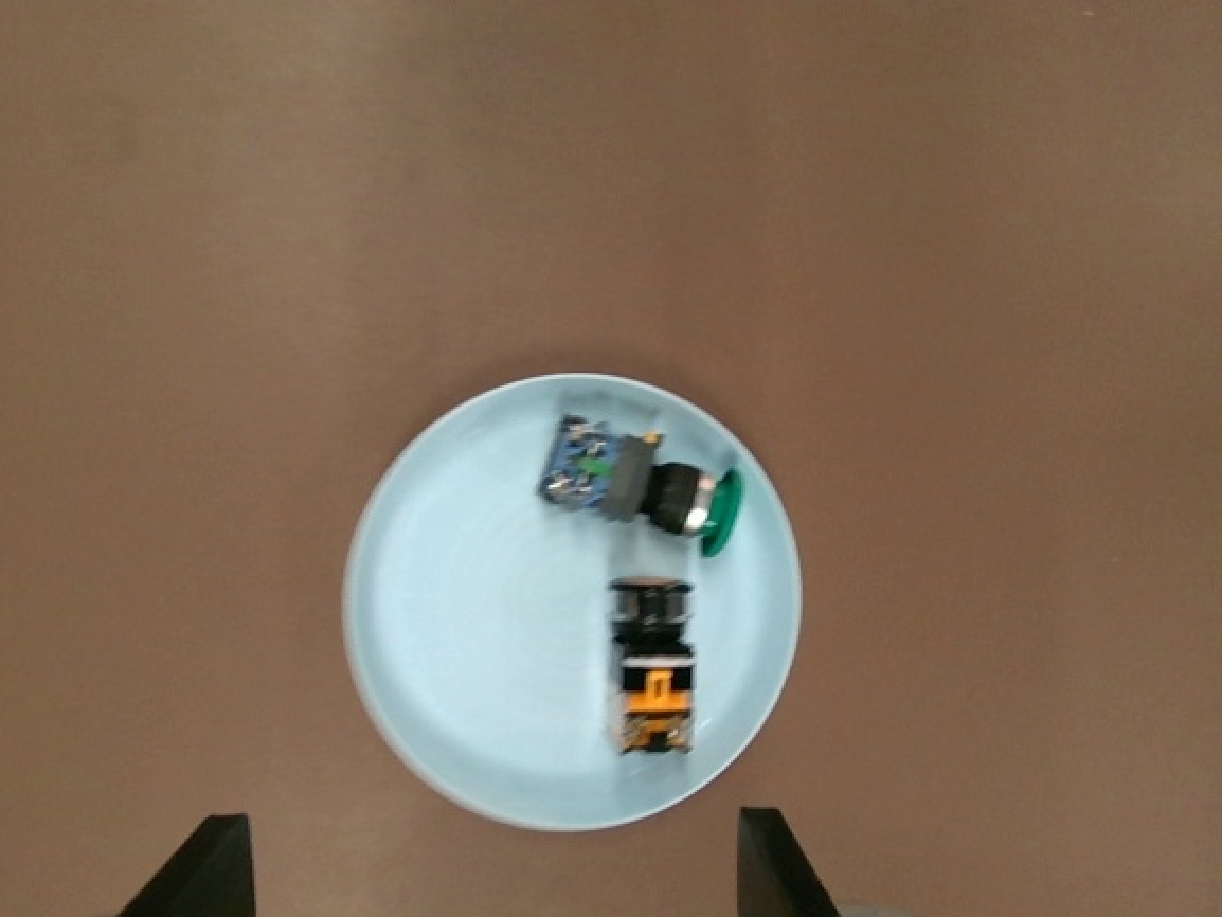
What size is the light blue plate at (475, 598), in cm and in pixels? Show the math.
Real size: about 18.4 cm
Edge pixels: (344, 602), (799, 602)
Apparent size = 799 - 344 = 455 px
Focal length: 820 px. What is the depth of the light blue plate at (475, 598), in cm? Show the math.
Depth = focal length * real size / apparent size = 820 * 18.4 / 455 = 33.2 cm
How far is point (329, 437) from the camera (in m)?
0.33
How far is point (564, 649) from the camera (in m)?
0.34
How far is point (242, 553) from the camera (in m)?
0.33
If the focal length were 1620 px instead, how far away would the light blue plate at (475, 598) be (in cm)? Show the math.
Depth = focal length * real size / apparent size = 1620 * 18.4 / 455 = 65.5 cm
